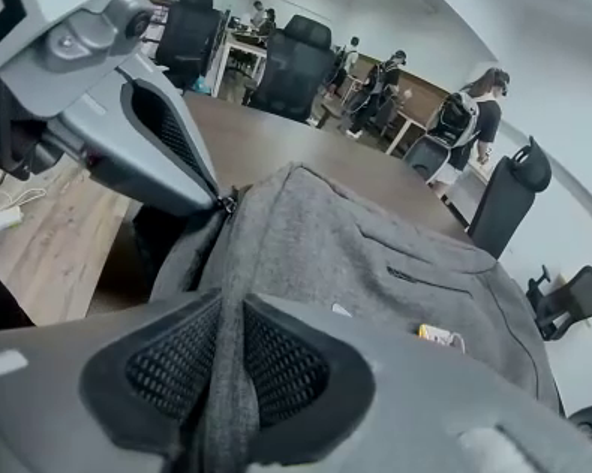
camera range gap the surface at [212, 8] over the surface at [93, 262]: 32.8 cm
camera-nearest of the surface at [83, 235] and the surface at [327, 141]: the surface at [327, 141]
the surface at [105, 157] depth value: 7.6 cm
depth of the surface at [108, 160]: 7.7 cm
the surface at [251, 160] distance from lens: 36.1 cm
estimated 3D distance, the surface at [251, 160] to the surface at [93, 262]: 88.3 cm
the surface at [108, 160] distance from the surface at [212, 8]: 195.3 cm
